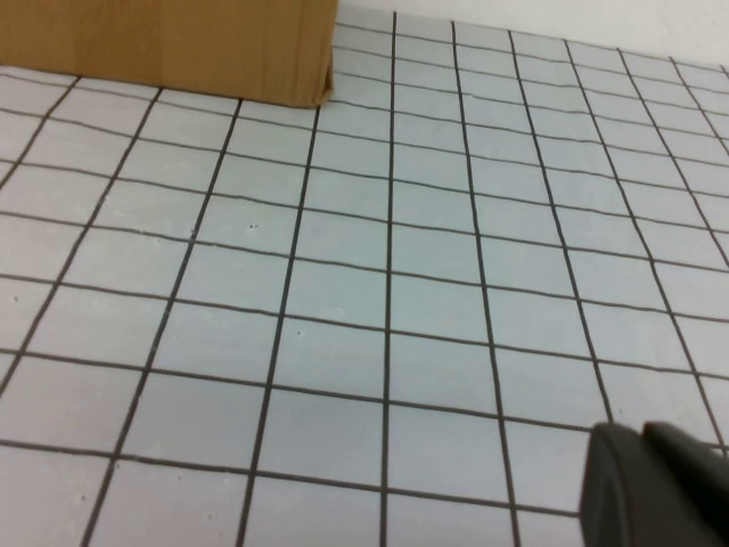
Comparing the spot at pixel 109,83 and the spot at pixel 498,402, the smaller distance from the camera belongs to the spot at pixel 498,402.
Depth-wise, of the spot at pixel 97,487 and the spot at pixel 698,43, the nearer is the spot at pixel 97,487.
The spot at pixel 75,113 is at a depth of 384 mm.
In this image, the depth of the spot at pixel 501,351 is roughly 308 mm.
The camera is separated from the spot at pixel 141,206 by 337 mm.
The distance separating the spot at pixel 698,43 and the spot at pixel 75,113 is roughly 487 mm.
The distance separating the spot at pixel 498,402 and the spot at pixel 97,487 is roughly 156 mm.
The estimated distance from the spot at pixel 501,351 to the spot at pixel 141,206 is 185 mm.
